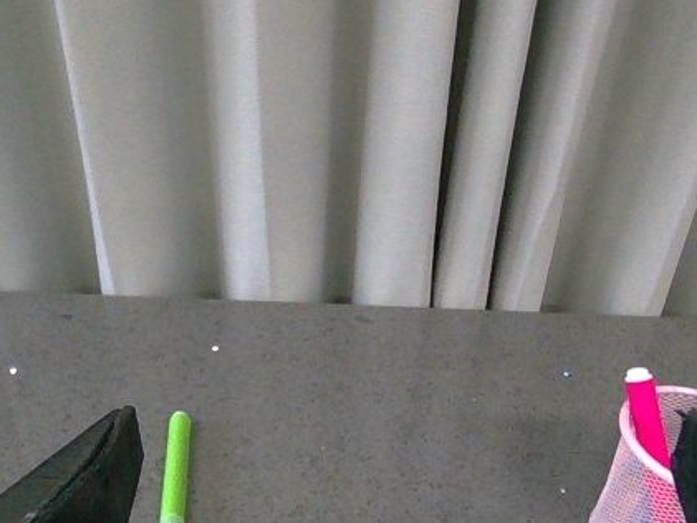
Depth reading at point [376, 100]? Measure in cm.
=> 57.4
Depth estimate for point [83, 427], please. Measure in cm.
=> 48.7
closer to camera: point [143, 393] or point [682, 313]?
=> point [143, 393]
Distance from point [186, 487] to point [682, 313]? Measure in cm.
=> 54.3
What's the depth of point [186, 487] in this frame? Measure in cm.
=> 43.1
What depth would a depth sensor at the camera report for point [131, 494]? Measure in cm.
=> 9.6
Depth estimate for point [219, 489], please. Measure in cm.
=> 44.0
How far would I have to move to get from point [83, 427] to point [143, 393] in a straight line? Measure in cm.
=> 5.4
